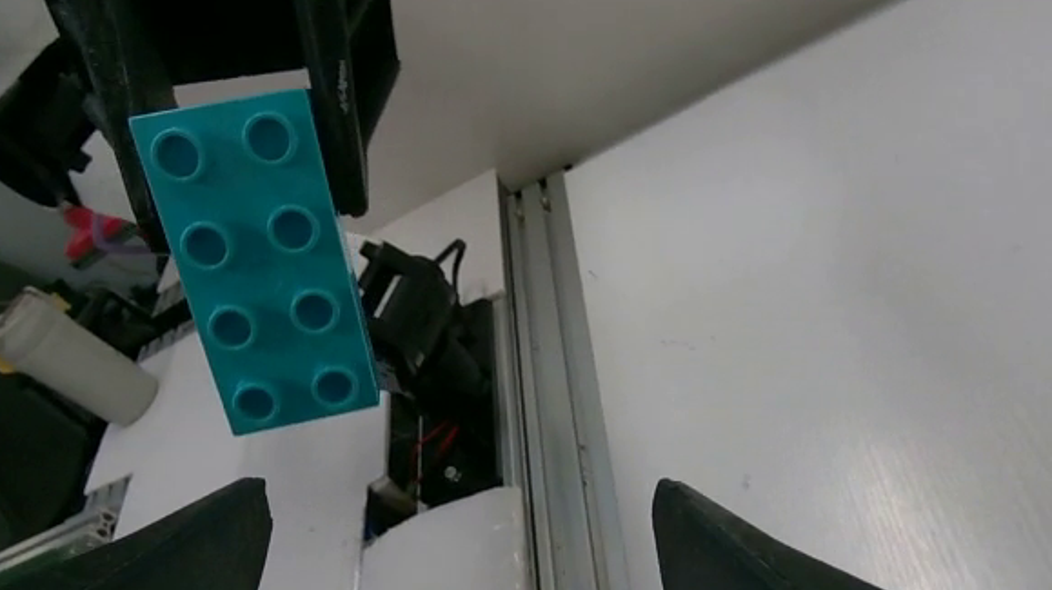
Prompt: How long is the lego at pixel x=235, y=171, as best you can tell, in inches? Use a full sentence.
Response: Judging from the image, the lego at pixel x=235, y=171 is about 2.3 inches long.

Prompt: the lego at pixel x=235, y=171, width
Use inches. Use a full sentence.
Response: Width-wise, the lego at pixel x=235, y=171 comes in at 1.2 inches.

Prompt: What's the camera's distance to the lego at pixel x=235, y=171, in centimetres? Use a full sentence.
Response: The lego at pixel x=235, y=171 appears at a camera distance of 12.5 centimetres.

